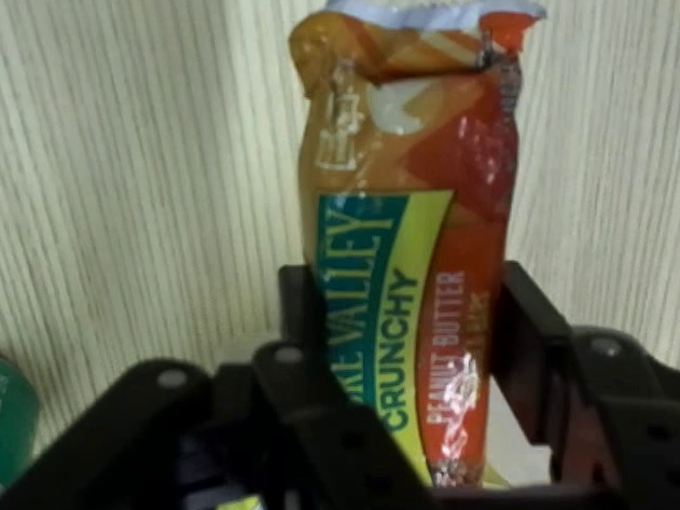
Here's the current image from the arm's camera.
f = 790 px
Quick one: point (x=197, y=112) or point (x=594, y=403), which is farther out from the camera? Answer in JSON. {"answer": "point (x=197, y=112)"}
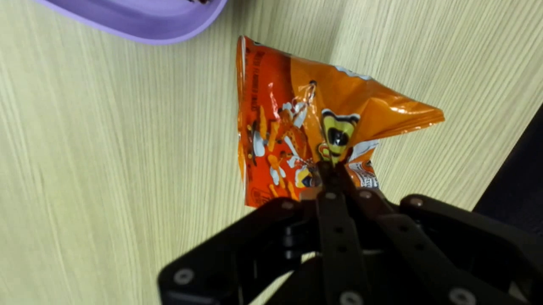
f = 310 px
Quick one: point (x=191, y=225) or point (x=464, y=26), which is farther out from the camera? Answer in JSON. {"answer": "point (x=191, y=225)"}
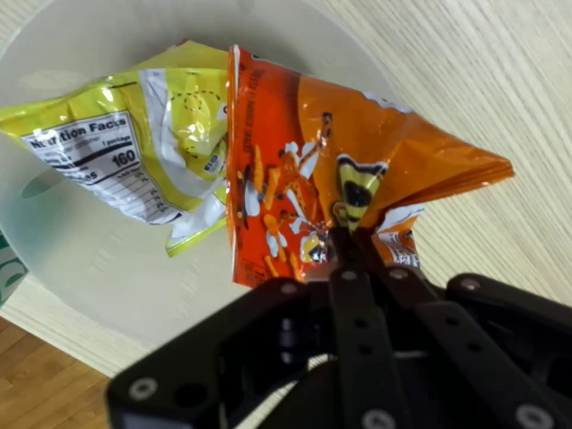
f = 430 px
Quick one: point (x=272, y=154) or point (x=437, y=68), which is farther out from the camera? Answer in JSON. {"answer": "point (x=437, y=68)"}
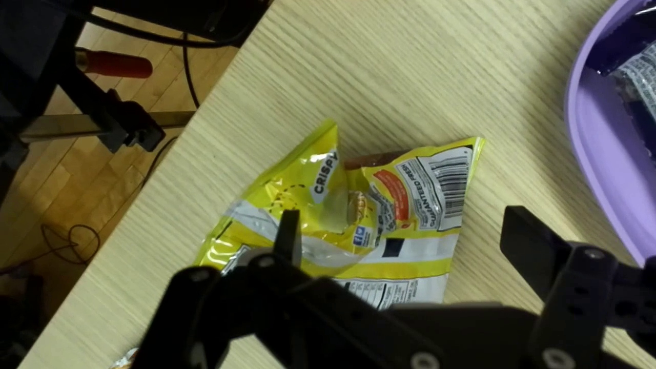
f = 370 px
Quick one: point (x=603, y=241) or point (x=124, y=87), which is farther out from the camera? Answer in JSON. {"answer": "point (x=124, y=87)"}
